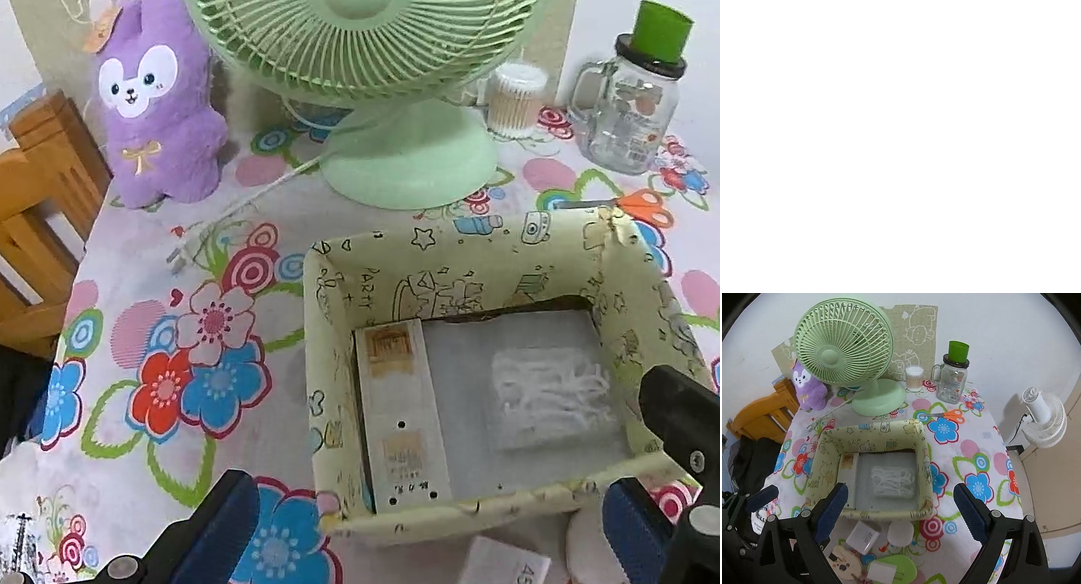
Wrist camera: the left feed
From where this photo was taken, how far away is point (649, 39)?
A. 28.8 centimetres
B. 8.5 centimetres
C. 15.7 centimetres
A
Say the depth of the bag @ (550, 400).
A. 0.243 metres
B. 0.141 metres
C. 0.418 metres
A
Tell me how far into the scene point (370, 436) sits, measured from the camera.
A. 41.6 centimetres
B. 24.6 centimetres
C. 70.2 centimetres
B
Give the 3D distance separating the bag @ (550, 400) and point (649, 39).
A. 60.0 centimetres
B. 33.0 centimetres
B
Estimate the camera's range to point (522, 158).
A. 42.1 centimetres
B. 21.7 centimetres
A
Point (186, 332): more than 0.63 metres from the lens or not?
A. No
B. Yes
A
